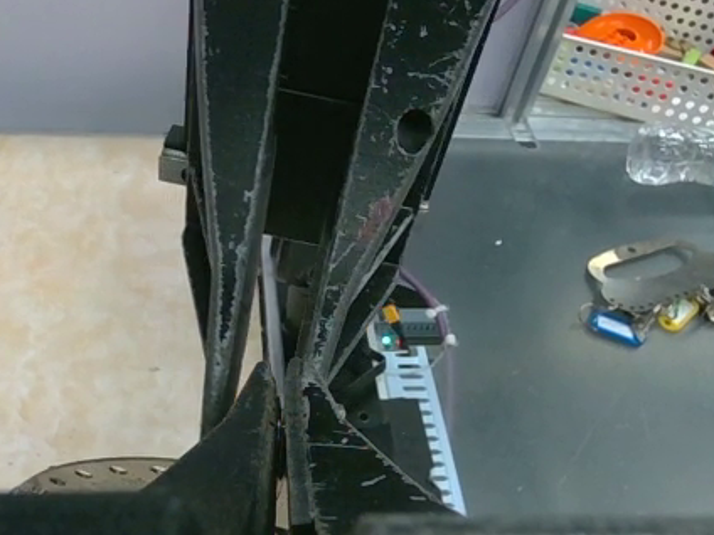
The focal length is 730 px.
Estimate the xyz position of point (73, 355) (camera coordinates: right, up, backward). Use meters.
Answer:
(-0.219, -0.068, -0.542)

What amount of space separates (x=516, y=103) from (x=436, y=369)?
371 millimetres

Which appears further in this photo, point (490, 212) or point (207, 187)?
point (490, 212)

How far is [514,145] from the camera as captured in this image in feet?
2.666

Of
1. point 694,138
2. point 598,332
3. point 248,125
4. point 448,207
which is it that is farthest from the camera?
point 694,138

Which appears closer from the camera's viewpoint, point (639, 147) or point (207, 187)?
point (207, 187)

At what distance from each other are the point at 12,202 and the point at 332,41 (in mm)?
560

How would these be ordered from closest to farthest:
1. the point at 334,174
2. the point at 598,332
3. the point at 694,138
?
1. the point at 334,174
2. the point at 598,332
3. the point at 694,138

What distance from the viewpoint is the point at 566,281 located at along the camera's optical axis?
26.88 inches

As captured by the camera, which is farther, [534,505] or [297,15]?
[534,505]

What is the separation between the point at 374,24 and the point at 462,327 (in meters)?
0.480

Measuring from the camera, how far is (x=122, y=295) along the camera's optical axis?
0.590m

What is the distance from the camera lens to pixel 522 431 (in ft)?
1.848

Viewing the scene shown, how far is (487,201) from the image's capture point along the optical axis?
2.436ft

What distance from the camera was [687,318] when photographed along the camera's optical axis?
66.7 centimetres

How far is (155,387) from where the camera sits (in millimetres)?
536

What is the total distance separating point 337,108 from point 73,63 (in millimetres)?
628

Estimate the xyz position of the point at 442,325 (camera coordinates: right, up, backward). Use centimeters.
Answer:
(6.9, -4.9, -61.8)

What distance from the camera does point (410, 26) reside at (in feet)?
0.493

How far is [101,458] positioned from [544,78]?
1.973 feet

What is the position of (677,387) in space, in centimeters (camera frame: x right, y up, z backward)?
(26.1, -9.9, -62.0)

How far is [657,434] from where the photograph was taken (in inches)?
23.00

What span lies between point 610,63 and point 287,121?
74.8 centimetres
